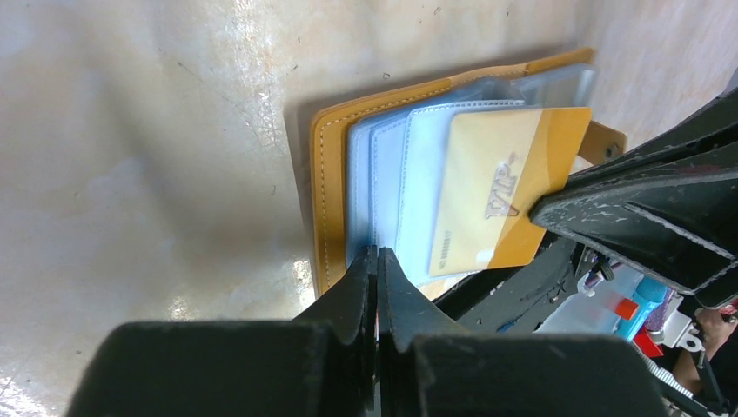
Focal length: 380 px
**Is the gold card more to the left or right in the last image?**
right

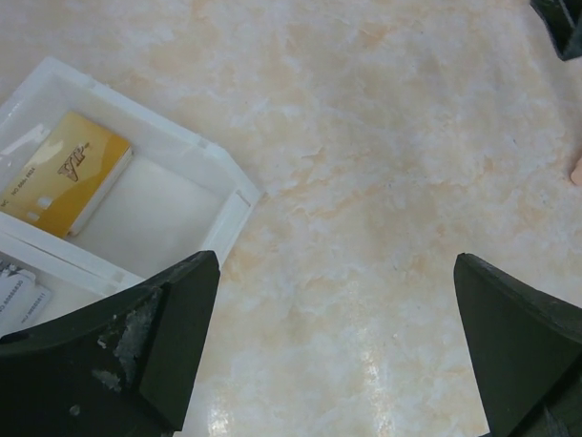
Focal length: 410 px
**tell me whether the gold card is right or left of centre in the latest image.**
left

